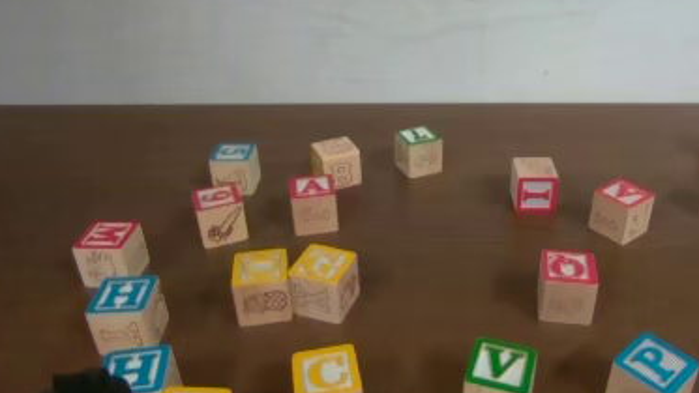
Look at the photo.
Depth estimate for point (263, 77), please. (Unit: inches) Roughly is fine.
Answer: 25 inches
In this picture, how far from the camera is point (643, 341)? (Unit: inches) Roughly is fine.
Answer: 11 inches
Straight-line distance, point (38, 139) to point (263, 77)? (Unit: inches) Roughly is fine.
Answer: 8 inches
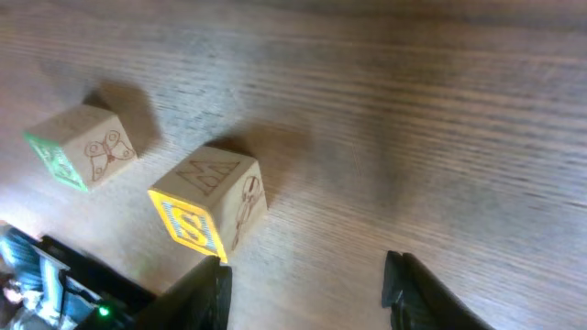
Depth estimate for point (491, 159), please. (Unit: inches) Roughly is fine.
Answer: 3 inches
In this picture, how far from the camera is point (426, 40)? (Unit: inches) Roughly is fine.
Answer: 3 inches
Straight-line distance, point (426, 40) to point (105, 16)? (Unit: inches) Roughly is fine.
Answer: 4 inches
